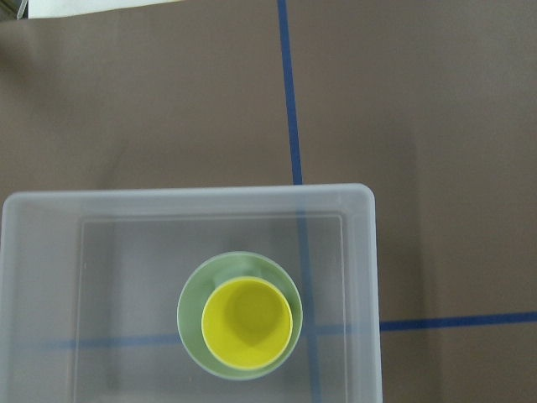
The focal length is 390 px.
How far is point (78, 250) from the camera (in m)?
0.424
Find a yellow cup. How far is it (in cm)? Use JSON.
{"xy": [247, 318], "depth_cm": 40.5}
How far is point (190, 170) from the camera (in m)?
0.435
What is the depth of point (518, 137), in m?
0.416
